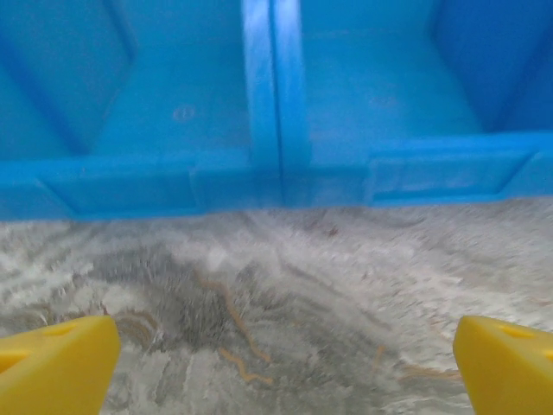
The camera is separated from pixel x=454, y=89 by 10.3in.
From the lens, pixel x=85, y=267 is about 7.4in away.
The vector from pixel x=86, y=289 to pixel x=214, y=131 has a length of 5.2in.
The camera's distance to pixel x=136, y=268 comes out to 7.4in.
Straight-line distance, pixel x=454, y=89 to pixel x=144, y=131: 9.4in.
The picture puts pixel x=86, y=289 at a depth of 7.1in.
